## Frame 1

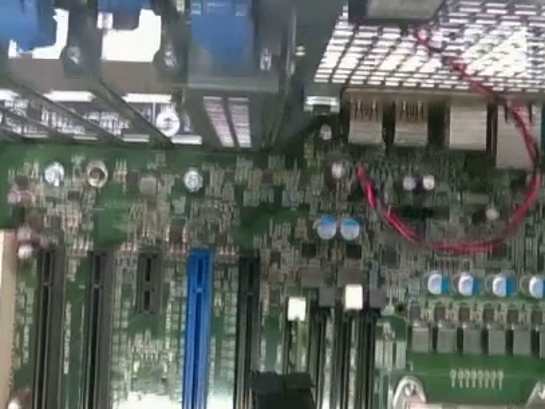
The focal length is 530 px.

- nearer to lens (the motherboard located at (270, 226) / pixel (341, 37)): pixel (341, 37)
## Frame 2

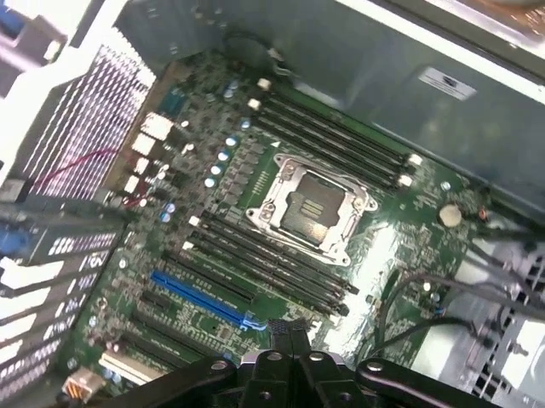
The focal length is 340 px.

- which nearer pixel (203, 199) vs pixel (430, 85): pixel (430, 85)
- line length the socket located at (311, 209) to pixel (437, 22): 17.5cm
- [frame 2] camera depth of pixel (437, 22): 15.7cm
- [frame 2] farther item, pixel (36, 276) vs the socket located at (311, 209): the socket located at (311, 209)
